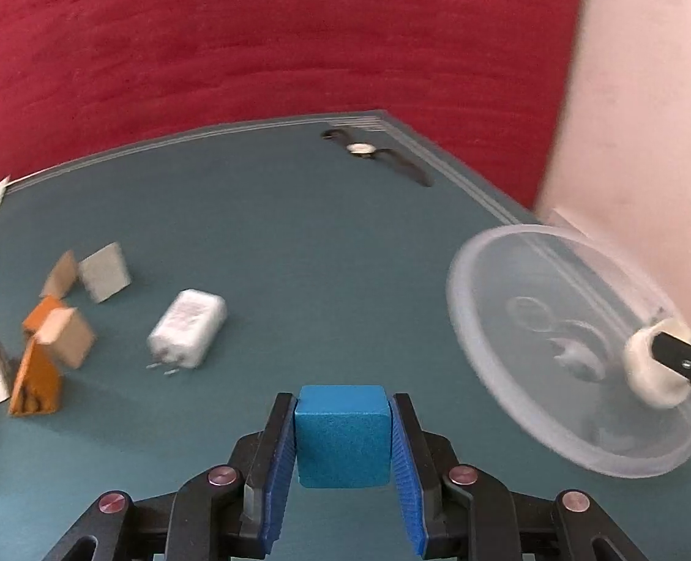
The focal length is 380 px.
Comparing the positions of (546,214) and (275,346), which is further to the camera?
(546,214)

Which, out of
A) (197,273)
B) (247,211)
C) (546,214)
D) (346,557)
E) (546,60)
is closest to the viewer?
(346,557)

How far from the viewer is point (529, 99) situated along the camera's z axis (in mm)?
707

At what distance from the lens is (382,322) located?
24.9cm

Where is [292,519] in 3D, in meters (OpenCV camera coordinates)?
(-0.025, 0.110, 0.150)

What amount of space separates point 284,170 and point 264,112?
0.21 metres

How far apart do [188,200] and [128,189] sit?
0.303 feet

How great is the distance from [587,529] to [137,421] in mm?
211

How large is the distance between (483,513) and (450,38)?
0.72 metres

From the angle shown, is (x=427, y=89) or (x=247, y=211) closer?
(x=247, y=211)

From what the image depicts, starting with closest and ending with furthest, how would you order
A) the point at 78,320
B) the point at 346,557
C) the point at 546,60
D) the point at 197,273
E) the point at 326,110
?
1. the point at 346,557
2. the point at 78,320
3. the point at 197,273
4. the point at 326,110
5. the point at 546,60

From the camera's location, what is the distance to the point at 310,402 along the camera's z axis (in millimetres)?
109

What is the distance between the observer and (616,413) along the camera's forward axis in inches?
7.74

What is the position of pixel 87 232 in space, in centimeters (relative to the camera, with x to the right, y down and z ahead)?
(-25.4, -5.1, 30.9)

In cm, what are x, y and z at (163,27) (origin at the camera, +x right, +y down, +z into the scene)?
(-25.9, -37.0, 41.0)

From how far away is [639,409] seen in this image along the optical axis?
19.8 centimetres

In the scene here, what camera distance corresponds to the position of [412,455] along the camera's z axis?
80 mm

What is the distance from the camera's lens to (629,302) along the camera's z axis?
0.904ft

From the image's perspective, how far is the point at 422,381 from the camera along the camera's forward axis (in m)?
0.21

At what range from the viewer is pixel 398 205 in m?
0.37

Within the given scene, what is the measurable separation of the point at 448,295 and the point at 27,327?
0.31 meters

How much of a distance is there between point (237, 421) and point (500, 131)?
789 mm

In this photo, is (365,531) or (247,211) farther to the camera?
(247,211)
